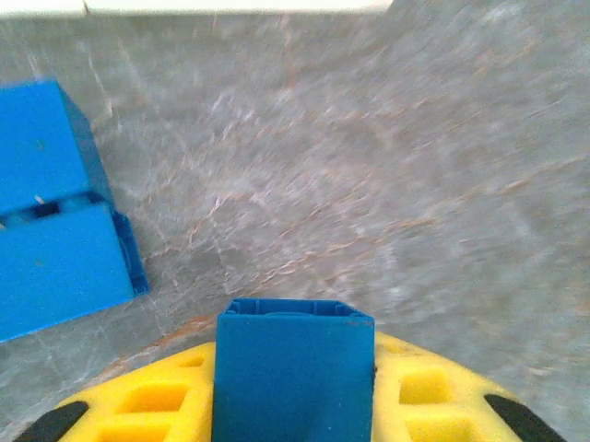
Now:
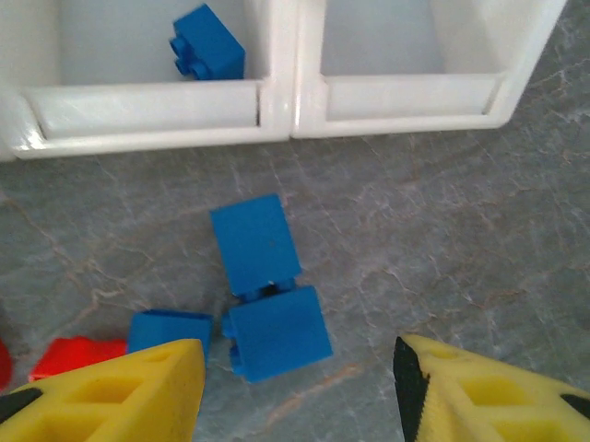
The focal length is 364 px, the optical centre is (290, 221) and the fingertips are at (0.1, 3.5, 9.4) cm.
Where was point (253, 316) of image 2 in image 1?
[13, 247]
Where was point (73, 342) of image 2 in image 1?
out of view
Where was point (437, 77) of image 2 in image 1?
out of view
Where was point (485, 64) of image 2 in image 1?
out of view
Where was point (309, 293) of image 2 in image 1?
[98, 214]
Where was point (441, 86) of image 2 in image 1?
out of view
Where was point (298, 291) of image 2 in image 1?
[81, 211]
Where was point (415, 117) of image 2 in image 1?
out of view
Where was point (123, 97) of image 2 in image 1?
out of view
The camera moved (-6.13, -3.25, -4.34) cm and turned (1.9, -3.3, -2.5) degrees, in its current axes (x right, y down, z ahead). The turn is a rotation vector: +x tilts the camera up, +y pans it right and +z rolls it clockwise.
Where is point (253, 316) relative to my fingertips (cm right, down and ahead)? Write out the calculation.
Match in image 1: (13, 247)
Lens distortion: small
Without the rotation = (13, 247) rotated by (-1.9, 3.3, 2.5) degrees = (43, 247)
Shift in x = 43 - 253 = -210 px
Pixels from centre = 43 - 290 = -247 px
Depth = (focal length * move right - pixels from centre * move ahead) / shift = (364 * (-6.13) - (-247) * (-4.34)) / (-210) = (-2231.32 - 1071.98) / (-210) = -3303.3 / (-210) = 15.7 cm
Right of the camera = (x - centre x) * depth / focal length = (253 - 290) * 15.7 / 364 = -1.6 cm
Down from the camera = (y - centre y) * depth / focal length = (316 - 221) * 15.7 / 364 = 4.1 cm
Offset = (right, down, depth) - fingertips = (-1.6, 4.1, 15.7) - (0.1, 3.5, 9.4) = (-1.7, 0.6, 6.3) cm
Is that point where the fingertips would close? no
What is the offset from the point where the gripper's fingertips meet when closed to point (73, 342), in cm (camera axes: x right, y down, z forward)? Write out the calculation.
Match in image 1: out of view, so can't triangulate
Depth by eye: about 15.1 cm
Right of the camera = (x - centre x) * depth / focal length = (73 - 290) * 15.1 / 364 = -9.0 cm
Down from the camera = (y - centre y) * depth / focal length = (342 - 221) * 15.1 / 364 = 5.0 cm
Offset = (right, down, depth) - fingertips = (-9.0, 5.0, 15.1) - (0.1, 3.5, 9.4) = (-9.1, 1.5, 5.7) cm
Is that point where the fingertips would close? no
